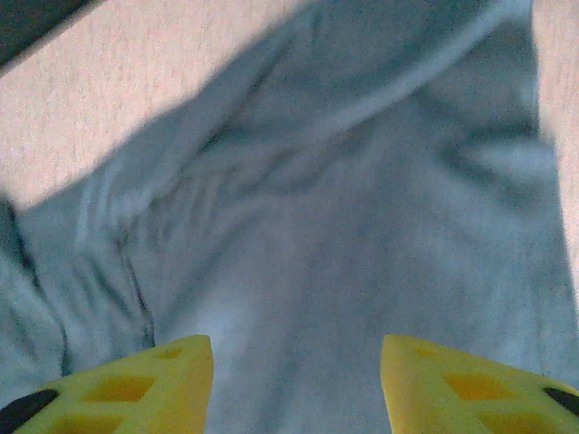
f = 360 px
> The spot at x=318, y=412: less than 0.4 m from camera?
Yes.
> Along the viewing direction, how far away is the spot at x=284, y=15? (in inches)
10.2 in.
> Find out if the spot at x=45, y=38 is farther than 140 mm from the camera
Yes.
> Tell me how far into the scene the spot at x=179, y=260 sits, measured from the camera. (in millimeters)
304 mm.
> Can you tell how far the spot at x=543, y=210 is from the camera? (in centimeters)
20.5 cm.
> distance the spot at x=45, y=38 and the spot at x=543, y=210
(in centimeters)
45.8 cm.
